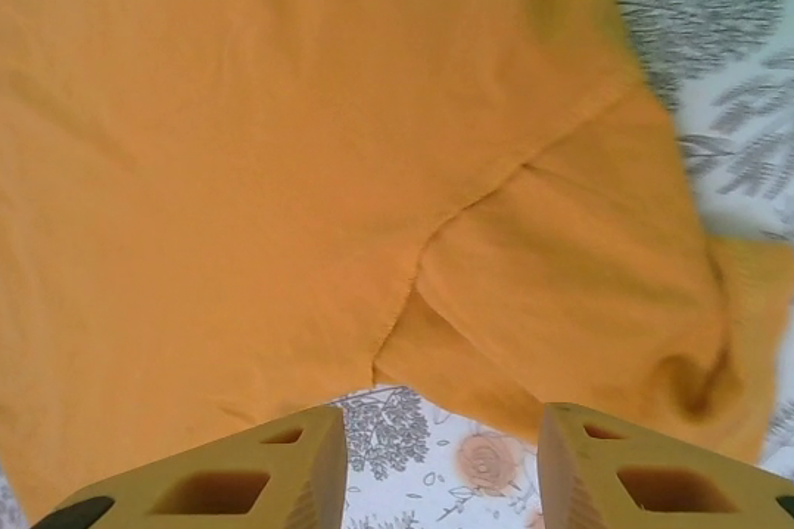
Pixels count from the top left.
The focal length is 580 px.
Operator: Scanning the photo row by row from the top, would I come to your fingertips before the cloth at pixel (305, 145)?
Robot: no
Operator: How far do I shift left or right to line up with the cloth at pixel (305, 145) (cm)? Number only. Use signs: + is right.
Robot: -6.4
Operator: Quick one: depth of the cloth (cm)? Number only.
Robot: 27.5
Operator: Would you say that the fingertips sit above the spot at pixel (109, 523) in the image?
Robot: yes
